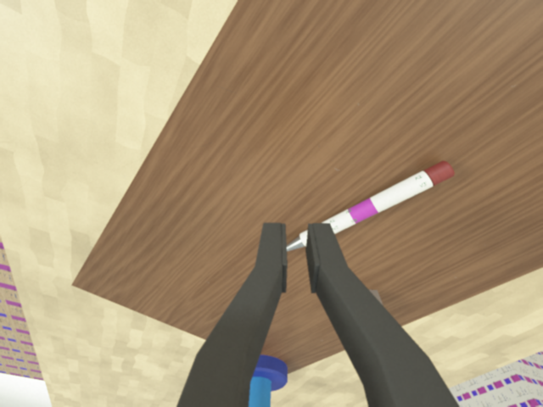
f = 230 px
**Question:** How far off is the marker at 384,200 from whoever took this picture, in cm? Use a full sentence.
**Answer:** From the look of it, the marker at 384,200 is 17.5 centimeters from the camera.

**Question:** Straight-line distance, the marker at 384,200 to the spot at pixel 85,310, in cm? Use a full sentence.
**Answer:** The direct distance between the marker at 384,200 and the spot at pixel 85,310 works out to 37.3 centimeters.

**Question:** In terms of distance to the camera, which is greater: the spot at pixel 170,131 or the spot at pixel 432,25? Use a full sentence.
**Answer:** As for the spot at pixel 170,131 and the spot at pixel 432,25, the farther away is the spot at pixel 170,131.

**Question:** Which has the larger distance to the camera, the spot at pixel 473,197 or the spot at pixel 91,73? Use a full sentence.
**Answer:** Ranking the spot at pixel 473,197 and the spot at pixel 91,73 by depth, the farther comes out as the spot at pixel 473,197.

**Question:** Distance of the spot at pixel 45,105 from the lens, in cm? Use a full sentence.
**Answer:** Relative to the camera, the spot at pixel 45,105 sits at a depth of 15.6 centimeters.

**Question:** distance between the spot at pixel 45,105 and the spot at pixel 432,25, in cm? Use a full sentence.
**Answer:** The direct distance between the spot at pixel 45,105 and the spot at pixel 432,25 works out to 24.1 centimeters.

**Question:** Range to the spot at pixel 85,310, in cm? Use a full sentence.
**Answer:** The distance from the camera to the spot at pixel 85,310 is 29.8 centimeters.

